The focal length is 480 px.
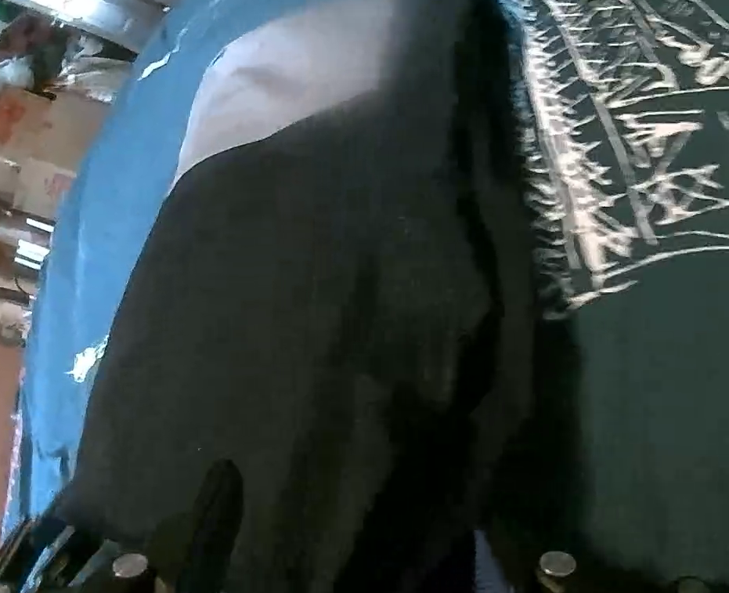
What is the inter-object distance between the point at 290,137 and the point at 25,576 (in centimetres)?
31.7

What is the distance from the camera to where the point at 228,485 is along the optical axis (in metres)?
0.101

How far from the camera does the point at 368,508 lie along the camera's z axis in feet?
0.440

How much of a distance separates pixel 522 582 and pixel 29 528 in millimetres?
324

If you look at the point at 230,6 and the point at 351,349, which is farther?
the point at 230,6

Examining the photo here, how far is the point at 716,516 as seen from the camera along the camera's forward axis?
0.083m

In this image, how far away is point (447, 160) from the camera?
169 mm

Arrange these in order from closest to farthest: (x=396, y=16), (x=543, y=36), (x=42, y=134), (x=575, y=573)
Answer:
(x=575, y=573) < (x=543, y=36) < (x=396, y=16) < (x=42, y=134)

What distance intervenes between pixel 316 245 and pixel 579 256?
98 millimetres

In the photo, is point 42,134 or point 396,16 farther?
point 42,134

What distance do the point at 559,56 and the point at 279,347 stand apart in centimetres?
15.9

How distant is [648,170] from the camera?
0.418ft

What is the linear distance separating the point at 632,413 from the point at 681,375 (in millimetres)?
17

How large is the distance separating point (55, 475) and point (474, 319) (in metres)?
0.569

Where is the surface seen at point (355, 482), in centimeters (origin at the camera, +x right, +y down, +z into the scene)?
(-0.2, 5.6, 14.0)

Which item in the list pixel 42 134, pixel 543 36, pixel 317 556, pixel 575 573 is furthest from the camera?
pixel 42 134

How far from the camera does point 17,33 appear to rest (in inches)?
64.62

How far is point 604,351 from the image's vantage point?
12.3 cm

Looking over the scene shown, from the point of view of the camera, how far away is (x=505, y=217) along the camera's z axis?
157 millimetres

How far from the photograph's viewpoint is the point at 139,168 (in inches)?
22.22

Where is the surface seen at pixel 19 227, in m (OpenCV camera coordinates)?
(-1.378, -0.321, 1.580)

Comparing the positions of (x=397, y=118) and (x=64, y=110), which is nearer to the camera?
(x=397, y=118)

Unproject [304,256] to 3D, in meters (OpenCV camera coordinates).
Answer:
(-0.023, -0.016, 0.190)
